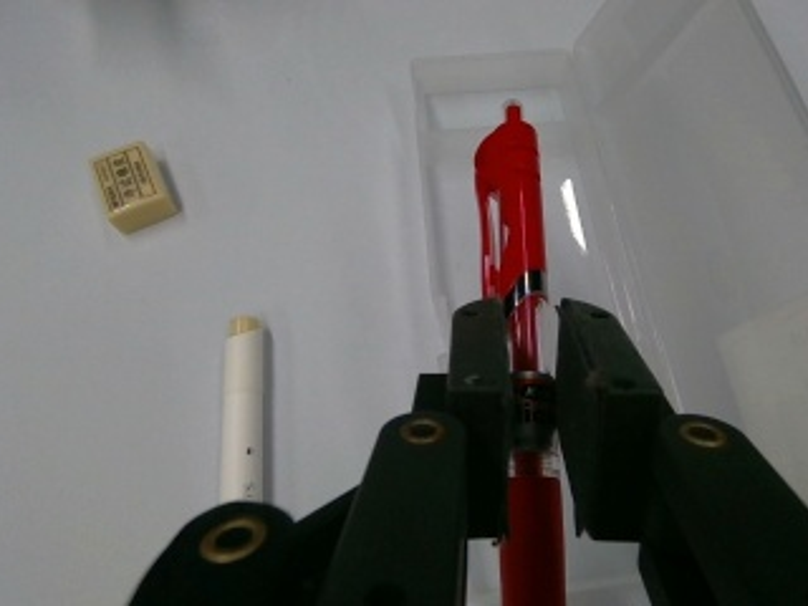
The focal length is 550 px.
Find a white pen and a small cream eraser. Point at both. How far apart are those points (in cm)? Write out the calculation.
White pen: pixel (241, 382), depth ~ 18.3 cm
Small cream eraser: pixel (137, 203), depth ~ 21.2 cm
Offset across the image ~ 8.4 cm
Depth offset = 21.2 - 18.3 = 2.9 cm
Straight-line distance = sqrt(offset across the image**2 + depth offset**2) = sqrt(8.4**2 + 2.9**2) = 8.9 cm
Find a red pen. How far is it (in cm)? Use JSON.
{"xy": [506, 157], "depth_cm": 11.3}
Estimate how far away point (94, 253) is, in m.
0.217
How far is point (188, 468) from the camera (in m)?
0.181
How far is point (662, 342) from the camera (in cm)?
19.7
